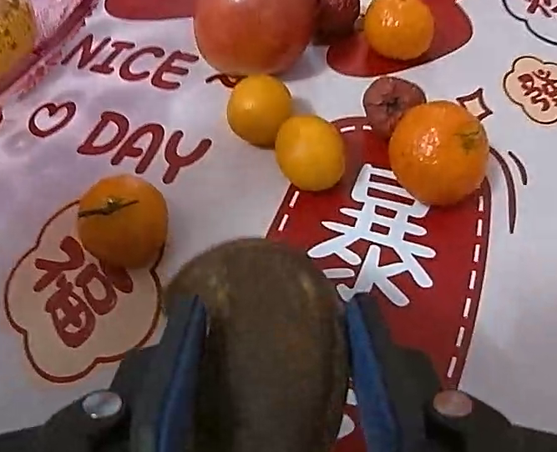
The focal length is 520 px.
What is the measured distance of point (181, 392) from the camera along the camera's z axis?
0.287ft

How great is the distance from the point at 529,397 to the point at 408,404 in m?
0.129

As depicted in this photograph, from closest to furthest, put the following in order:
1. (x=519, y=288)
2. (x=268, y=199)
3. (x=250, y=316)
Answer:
(x=250, y=316), (x=519, y=288), (x=268, y=199)

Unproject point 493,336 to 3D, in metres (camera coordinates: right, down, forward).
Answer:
(0.088, 0.047, 0.195)

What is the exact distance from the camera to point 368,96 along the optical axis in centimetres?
23.9

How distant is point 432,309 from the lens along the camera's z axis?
0.203m

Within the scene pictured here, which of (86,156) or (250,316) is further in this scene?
(86,156)

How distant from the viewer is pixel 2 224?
9.36 inches

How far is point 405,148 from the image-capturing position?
21.0 cm

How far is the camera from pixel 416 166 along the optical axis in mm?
208

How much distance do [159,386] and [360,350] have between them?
0.136 ft

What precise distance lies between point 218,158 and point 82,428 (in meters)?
0.188

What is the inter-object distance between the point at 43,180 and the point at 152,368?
0.194 metres

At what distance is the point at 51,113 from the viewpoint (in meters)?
0.276

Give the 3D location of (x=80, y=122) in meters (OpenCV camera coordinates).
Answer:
(-0.112, -0.057, 0.270)

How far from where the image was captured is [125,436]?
0.078 meters

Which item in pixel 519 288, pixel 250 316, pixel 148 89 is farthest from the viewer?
pixel 148 89

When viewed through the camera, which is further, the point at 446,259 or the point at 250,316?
the point at 446,259

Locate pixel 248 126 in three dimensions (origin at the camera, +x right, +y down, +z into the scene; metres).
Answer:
(-0.014, -0.046, 0.235)

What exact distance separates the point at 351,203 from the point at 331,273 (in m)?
0.037

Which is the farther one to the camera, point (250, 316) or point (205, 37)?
point (205, 37)

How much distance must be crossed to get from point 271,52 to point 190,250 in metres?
0.108

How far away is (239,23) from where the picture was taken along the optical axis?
242 mm
